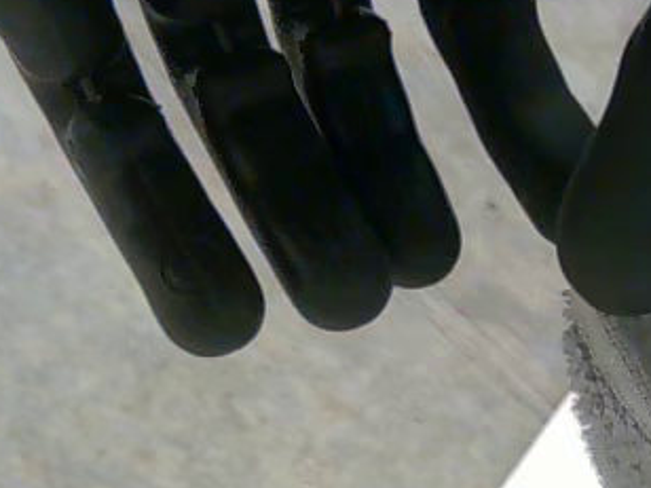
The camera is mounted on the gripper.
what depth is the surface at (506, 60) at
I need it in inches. 6.0 inches
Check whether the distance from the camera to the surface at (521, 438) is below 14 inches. no
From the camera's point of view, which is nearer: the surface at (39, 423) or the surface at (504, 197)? the surface at (39, 423)
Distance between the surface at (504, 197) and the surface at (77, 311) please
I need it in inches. 13.6 inches
